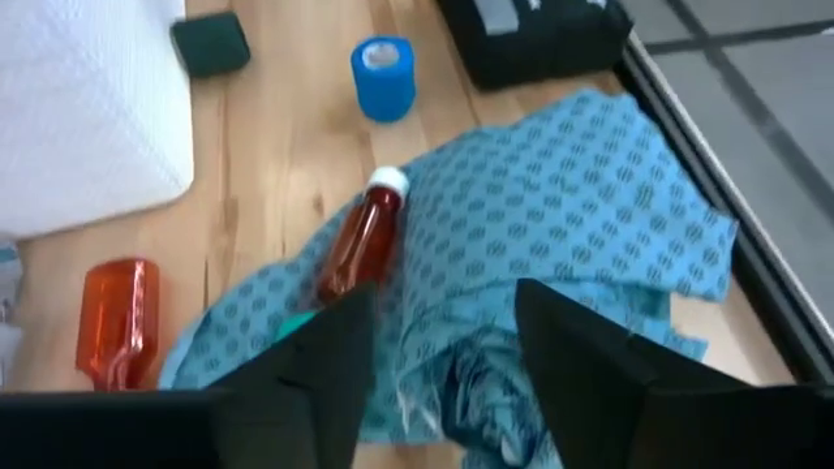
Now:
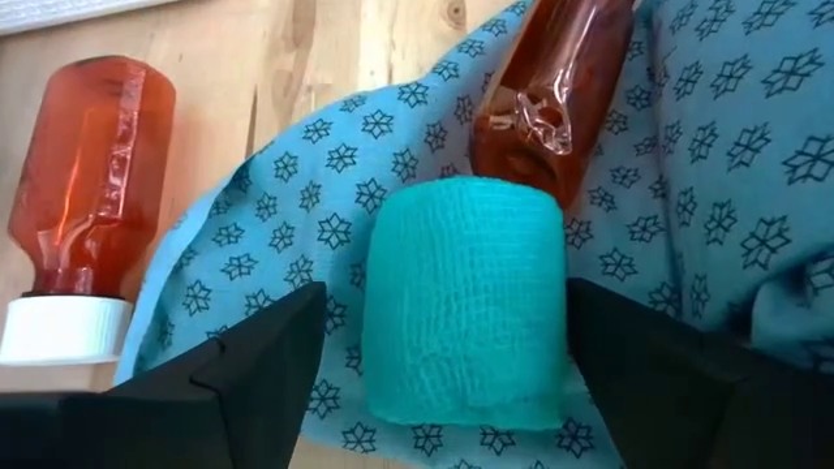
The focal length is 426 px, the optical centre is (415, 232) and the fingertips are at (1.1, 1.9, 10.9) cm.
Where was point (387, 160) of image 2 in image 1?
[282, 303]
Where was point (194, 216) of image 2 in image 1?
[184, 342]
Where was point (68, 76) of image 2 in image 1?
[99, 272]
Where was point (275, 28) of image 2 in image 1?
[213, 219]
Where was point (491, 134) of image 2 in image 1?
[325, 290]
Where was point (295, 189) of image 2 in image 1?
[236, 322]
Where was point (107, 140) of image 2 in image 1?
[128, 307]
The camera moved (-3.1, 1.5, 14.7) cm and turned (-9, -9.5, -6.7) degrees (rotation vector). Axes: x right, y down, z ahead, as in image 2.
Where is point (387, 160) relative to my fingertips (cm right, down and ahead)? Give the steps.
In image 1: (282, 303)
Lens distortion: small
Without the rotation = (282, 303) rotated by (9, 9.5, 6.7) degrees = (354, 223)
Disparity in y = 223 - 160 = 63 px
Pixels from centre = 223 - 232 = -9 px
Depth = (focal length * move down - pixels from centre * move ahead) / disparity = (426 * 1.5 - (-9) * 14.7) / 63 = (639 - (-132.3)) / 63 = 771.3 / 63 = 12.2 cm
Right of the camera = (x - centre x) * depth / focal length = (387 - 415) * 12.2 / 426 = -0.8 cm
Down from the camera = (y - centre y) * depth / focal length = (160 - 232) * 12.2 / 426 = -2.1 cm
Offset = (right, down, depth) - fingertips = (-0.8, -2.1, 12.2) - (1.1, 1.9, 10.9) = (-1.9, -4.0, 1.3) cm
Between the fingers? no
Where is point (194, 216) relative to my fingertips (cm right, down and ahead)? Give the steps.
In image 1: (184, 342)
Lens distortion: small
Without the rotation = (184, 342) rotated by (9, 9.5, 6.7) degrees = (266, 247)
Disparity in x = 266 - 194 = 72 px
Pixels from centre = 266 - 415 = -149 px
Depth = (focal length * move right - pixels from centre * move ahead) / disparity = (426 * (-3.1) - (-149) * 14.7) / 72 = (-1320.6 - (-2190.3)) / 72 = 869.7 / 72 = 12.1 cm
Right of the camera = (x - centre x) * depth / focal length = (194 - 415) * 12.1 / 426 = -6.3 cm
Down from the camera = (y - centre y) * depth / focal length = (216 - 232) * 12.1 / 426 = -0.5 cm
Offset = (right, down, depth) - fingertips = (-6.3, -0.5, 12.1) - (1.1, 1.9, 10.9) = (-7.4, -2.4, 1.2) cm
Between the fingers? no
